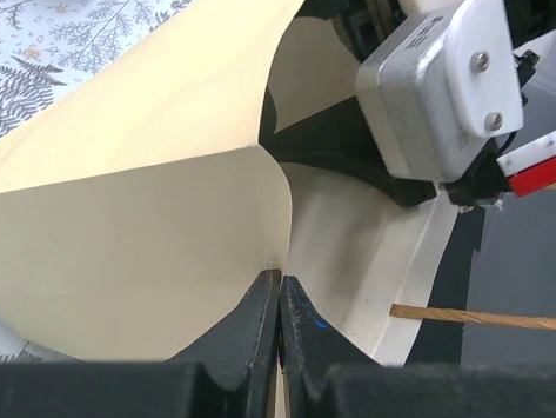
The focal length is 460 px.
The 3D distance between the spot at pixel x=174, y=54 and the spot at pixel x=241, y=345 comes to 11.9cm.
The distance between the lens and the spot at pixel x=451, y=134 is 13.5cm.
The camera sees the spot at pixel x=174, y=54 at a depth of 16.7cm.
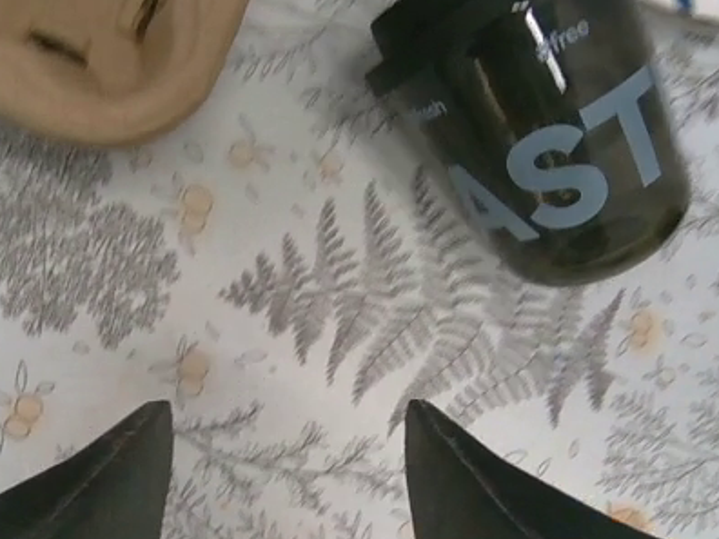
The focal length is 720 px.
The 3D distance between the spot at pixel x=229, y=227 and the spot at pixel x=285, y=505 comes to 10.6cm.
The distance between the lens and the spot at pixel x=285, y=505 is 26.2cm.
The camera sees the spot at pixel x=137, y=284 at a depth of 25.4cm.
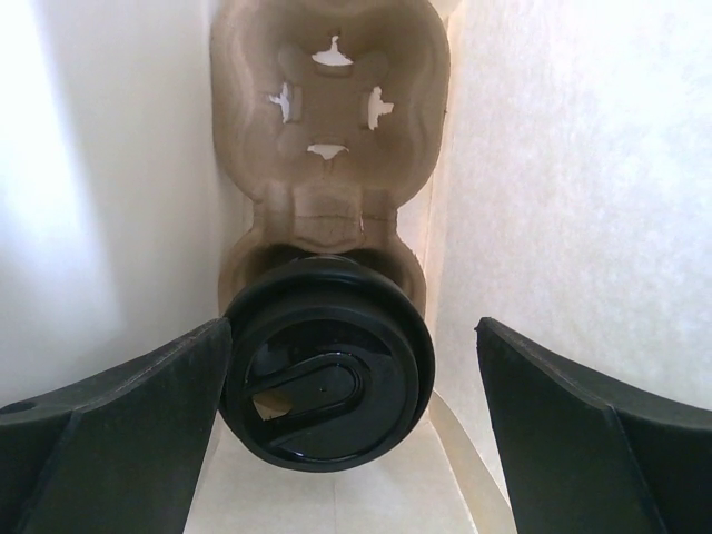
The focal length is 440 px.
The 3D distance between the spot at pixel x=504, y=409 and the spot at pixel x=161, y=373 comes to 8.9cm.
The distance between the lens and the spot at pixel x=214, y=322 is 13.8cm.
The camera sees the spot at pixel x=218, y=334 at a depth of 13.6cm.
